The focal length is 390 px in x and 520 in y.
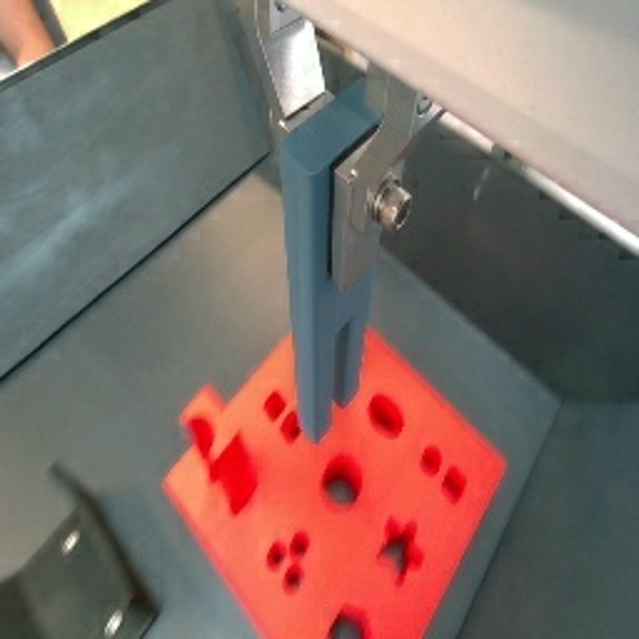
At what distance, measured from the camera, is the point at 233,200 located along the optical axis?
583mm

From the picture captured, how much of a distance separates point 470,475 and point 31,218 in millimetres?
537

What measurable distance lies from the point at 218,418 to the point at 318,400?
0.097 meters

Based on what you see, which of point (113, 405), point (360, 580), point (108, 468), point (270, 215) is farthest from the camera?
point (270, 215)

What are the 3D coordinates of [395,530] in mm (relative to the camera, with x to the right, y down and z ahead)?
(75, 143, 349)

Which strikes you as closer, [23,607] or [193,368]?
[23,607]

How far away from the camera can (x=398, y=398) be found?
0.397 metres

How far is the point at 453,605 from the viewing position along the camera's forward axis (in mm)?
362

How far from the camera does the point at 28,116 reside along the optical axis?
0.460m

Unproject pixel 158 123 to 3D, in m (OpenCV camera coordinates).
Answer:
(-0.213, -0.204, 0.536)

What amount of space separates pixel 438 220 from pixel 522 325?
0.441 feet

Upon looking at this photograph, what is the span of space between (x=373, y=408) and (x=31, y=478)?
367 mm

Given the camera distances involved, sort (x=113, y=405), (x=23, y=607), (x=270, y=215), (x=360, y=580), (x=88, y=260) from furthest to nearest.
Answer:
(x=270, y=215) → (x=88, y=260) → (x=113, y=405) → (x=23, y=607) → (x=360, y=580)

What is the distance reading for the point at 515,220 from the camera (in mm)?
413

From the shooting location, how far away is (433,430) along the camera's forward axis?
383 millimetres

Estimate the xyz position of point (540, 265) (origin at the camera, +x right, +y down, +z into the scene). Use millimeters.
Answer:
(243, -43, 412)

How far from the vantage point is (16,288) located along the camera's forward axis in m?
0.458

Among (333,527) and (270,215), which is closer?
(333,527)

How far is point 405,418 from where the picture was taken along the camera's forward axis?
388 mm

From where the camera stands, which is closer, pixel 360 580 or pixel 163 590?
pixel 360 580

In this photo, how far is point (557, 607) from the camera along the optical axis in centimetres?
31.4

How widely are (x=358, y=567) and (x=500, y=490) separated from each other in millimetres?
177

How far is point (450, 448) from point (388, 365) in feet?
0.283
